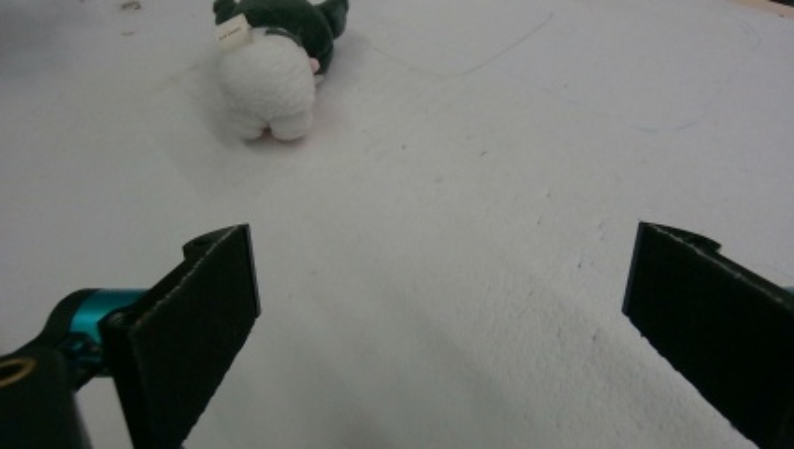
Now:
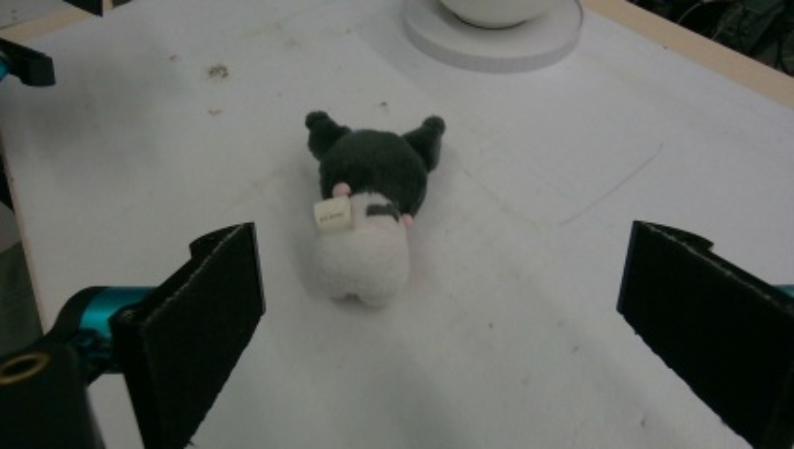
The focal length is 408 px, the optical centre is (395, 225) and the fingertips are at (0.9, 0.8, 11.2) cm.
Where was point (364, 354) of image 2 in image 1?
[281, 180]
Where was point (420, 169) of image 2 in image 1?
[323, 22]
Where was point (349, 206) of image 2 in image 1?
[247, 25]
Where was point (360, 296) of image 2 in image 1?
[272, 127]
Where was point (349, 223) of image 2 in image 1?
[247, 37]
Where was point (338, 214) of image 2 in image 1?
[236, 29]
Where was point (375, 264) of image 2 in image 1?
[276, 72]
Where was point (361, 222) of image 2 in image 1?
[260, 39]
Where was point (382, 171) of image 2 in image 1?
[283, 13]
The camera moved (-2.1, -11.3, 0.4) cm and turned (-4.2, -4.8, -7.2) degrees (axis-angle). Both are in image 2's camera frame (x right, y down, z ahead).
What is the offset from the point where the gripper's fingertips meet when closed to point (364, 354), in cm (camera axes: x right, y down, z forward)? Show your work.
Match in image 1: (281, 180)
Lens distortion: small
Corrected for the turn = (281, 180) rotated by (4.2, 4.8, 7.2) degrees = (324, 139)
Shift in y = 139 − 354 = -215 px
Pixels from centre = 139 − 225 = -86 px
Depth = (focal length × move down − pixels from centre × move ahead) / shift = (408 × (-11.3) − (-86) × 0.4) / (-215) = (-4610.4 − (-34.4)) / (-215) = -4576 / (-215) = 21.3 cm
Right of the camera = (x − centre x) × depth / focal length = (364 − 395) × 21.3 / 408 = -1.6 cm
Down from the camera = (y − centre y) × depth / focal length = (354 − 225) × 21.3 / 408 = 6.7 cm
Offset = (right, down, depth) − fingertips = (-1.6, 6.7, 21.3) − (0.9, 0.8, 11.2) = (-2.5, 5.9, 10.1) cm
Between the fingers? no
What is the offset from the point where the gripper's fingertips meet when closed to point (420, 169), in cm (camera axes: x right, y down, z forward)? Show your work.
Match in image 1: (323, 22)
Lens distortion: small
Corrected for the turn = (323, 22) rotated by (4.2, 4.8, 7.2) degrees = (384, -20)
Shift in y = -20 − 169 = -189 px
Pixels from centre = -20 − 225 = -245 px
Depth = (focal length × move down − pixels from centre × move ahead) / shift = (408 × (-11.3) − (-245) × 0.4) / (-189) = (-4610.4 − (-98)) / (-189) = -4512.4 / (-189) = 23.9 cm
Right of the camera = (x − centre x) × depth / focal length = (420 − 395) × 23.9 / 408 = 1.5 cm
Down from the camera = (y − centre y) × depth / focal length = (169 − 225) × 23.9 / 408 = -3.3 cm
Offset = (right, down, depth) − fingertips = (1.5, -3.3, 23.9) − (0.9, 0.8, 11.2) = (0.6, -4.1, 12.7) cm
Between the fingers? no
